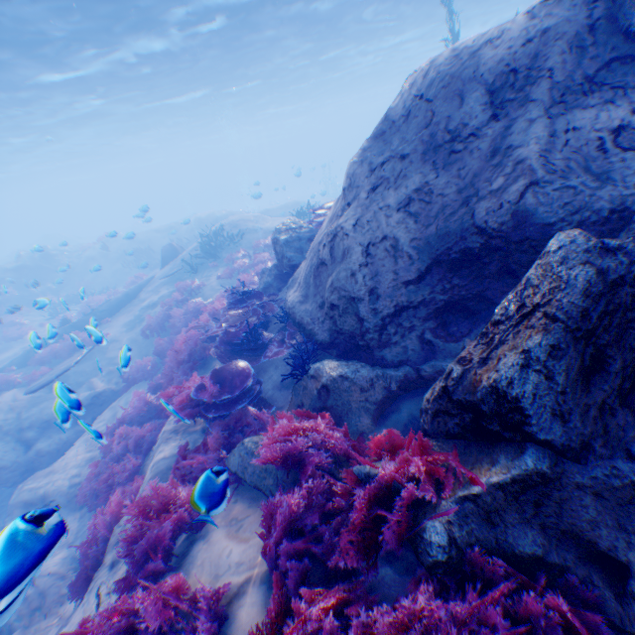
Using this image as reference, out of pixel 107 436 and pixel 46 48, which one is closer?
pixel 107 436

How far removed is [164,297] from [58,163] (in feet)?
151

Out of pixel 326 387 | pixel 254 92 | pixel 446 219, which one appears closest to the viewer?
pixel 446 219

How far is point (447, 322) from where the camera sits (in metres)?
4.85

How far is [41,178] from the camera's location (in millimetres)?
54250

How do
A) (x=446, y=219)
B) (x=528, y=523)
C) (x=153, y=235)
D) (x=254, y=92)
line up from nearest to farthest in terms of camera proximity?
(x=528, y=523) < (x=446, y=219) < (x=153, y=235) < (x=254, y=92)

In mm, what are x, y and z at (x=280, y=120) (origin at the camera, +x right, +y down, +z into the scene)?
(-7031, -37219, 60000)

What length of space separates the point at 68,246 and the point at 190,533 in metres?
34.4

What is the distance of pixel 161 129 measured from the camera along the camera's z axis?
40.2m

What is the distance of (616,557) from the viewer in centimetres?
227

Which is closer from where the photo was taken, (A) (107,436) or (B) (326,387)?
(B) (326,387)

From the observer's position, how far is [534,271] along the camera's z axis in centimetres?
273

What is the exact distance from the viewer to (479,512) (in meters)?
2.46

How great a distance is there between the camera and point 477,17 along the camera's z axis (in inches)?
1096

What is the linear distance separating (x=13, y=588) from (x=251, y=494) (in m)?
2.60

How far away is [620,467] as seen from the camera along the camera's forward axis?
92.6 inches

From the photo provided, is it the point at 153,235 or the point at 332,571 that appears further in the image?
the point at 153,235

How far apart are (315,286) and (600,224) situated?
439 centimetres

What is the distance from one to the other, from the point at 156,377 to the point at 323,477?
8151 mm

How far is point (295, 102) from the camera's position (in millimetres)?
45719

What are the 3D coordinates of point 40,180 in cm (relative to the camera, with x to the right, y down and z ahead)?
(-4910, -2433, 5622)

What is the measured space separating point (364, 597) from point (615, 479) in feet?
6.89

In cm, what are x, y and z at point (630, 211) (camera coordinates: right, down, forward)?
(318, -107, 322)
